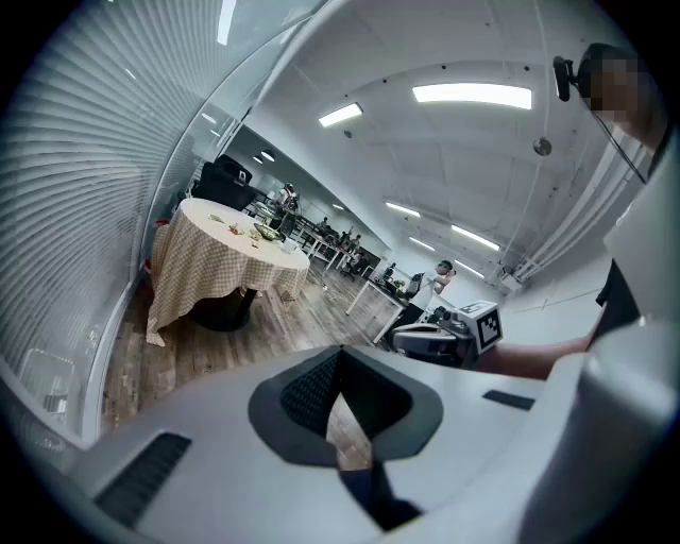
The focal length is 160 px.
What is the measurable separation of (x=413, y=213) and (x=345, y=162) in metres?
2.496

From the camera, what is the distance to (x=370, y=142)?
3510 mm

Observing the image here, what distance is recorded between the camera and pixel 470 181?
269.0 centimetres

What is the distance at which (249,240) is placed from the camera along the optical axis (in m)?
0.846

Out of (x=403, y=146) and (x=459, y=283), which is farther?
(x=459, y=283)

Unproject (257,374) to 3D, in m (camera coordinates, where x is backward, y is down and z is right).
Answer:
(-0.060, 0.047, -0.037)

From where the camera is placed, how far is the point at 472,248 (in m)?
4.729

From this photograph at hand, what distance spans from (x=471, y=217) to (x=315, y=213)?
487.8 cm

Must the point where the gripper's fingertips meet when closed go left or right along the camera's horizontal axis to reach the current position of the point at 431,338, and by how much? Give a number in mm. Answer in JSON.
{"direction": "right", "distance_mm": 139}

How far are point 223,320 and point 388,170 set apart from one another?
16.774 feet

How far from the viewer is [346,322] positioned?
2.503 metres

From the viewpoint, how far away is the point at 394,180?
4.404 m

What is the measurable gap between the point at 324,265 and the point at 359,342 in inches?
139.22

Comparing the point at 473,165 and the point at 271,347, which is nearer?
the point at 271,347

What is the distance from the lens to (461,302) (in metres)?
4.891

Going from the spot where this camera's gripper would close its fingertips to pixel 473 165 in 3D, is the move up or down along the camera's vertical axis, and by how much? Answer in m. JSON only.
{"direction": "up", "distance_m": 2.148}

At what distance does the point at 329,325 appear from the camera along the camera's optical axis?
2.106 metres

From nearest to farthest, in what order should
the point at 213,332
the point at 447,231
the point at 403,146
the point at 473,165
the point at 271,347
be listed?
the point at 213,332 < the point at 271,347 < the point at 473,165 < the point at 403,146 < the point at 447,231

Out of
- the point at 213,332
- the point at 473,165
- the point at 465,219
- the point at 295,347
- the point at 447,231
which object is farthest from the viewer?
the point at 447,231

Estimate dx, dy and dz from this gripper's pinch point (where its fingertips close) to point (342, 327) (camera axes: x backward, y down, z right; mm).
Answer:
(-2151, 790, 38)

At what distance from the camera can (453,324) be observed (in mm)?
242

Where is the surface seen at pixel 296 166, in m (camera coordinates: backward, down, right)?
(-4.226, -3.108, -1.270)

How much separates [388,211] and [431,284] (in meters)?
4.398

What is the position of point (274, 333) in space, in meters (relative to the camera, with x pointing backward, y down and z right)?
(-1.375, 0.586, -0.602)

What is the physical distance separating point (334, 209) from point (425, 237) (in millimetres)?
3700

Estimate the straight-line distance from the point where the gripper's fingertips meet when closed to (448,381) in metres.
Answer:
0.071

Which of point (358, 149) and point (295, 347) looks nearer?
point (295, 347)
